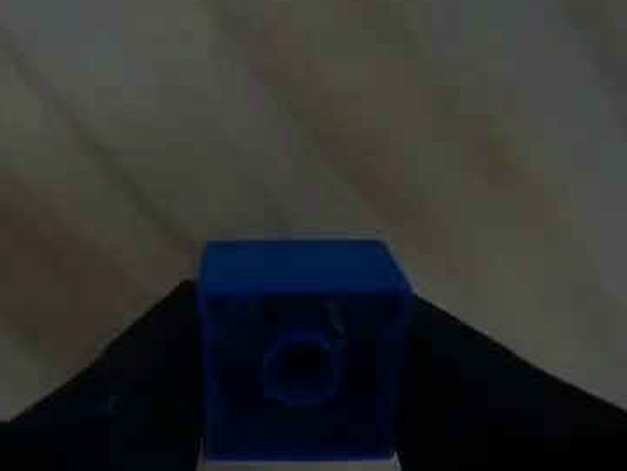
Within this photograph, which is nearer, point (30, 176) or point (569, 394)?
point (569, 394)

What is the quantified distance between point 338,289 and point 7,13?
87 millimetres

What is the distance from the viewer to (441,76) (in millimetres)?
119

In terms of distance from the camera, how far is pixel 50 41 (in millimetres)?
109

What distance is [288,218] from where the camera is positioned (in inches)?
4.89

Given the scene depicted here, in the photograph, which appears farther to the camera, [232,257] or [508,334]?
[508,334]

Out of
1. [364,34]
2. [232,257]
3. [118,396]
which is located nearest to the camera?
[118,396]

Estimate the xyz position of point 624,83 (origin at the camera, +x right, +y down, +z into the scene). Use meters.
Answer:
(0.063, -0.031, 0.123)

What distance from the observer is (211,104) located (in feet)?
0.38

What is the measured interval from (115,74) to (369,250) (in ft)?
0.21

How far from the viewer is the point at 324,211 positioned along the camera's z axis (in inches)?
4.90

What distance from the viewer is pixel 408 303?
90 millimetres

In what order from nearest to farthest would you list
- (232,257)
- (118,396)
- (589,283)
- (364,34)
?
(118,396) < (232,257) < (364,34) < (589,283)

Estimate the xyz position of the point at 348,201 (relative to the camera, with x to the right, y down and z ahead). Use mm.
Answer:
(7, -7, 124)

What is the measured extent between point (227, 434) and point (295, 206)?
0.166 ft

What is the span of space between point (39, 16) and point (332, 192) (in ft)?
0.23

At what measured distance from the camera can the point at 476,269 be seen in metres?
0.13

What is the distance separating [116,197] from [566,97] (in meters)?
0.10

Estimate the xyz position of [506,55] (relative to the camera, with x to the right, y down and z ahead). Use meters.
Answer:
(0.039, -0.037, 0.119)

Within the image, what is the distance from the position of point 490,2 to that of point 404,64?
2.0 cm

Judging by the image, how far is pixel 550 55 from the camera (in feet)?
0.39

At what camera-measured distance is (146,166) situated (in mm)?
118
